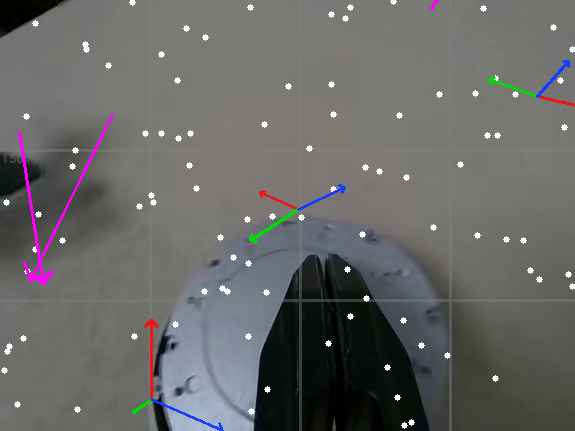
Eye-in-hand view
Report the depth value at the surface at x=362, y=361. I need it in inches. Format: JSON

{"result_in": 2.4}

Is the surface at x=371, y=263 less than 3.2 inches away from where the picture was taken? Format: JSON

{"result": false}

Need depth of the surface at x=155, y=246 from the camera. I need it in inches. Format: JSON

{"result_in": 6.9}

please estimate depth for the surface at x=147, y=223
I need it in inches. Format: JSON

{"result_in": 7.3}

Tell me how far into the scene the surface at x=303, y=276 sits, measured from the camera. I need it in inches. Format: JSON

{"result_in": 3.2}

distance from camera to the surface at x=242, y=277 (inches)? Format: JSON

{"result_in": 4.3}

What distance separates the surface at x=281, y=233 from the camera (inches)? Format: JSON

{"result_in": 4.7}

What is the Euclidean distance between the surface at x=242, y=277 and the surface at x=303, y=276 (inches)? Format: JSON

{"result_in": 1.3}

